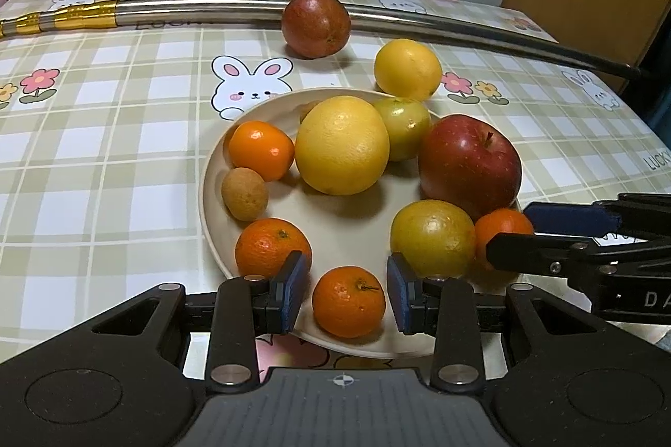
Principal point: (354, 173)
(1) Report x, y, z in centimeters for the yellow lemon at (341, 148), relative to the camera, with axes x right, y down, z forward.
Solution: (-0.1, -1.1, 20.7)
(2) Give me the signed offset of the tangerine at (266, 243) from the camera along each of the axes x right, y down, z forward, in centimeters.
Solution: (-3.5, 3.4, 17.0)
(3) How many centimeters is the red apple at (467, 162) from the camera along each axis? The axes are x right, y down, z forward; give signed x, y, z.
Solution: (7.0, -0.4, 20.9)
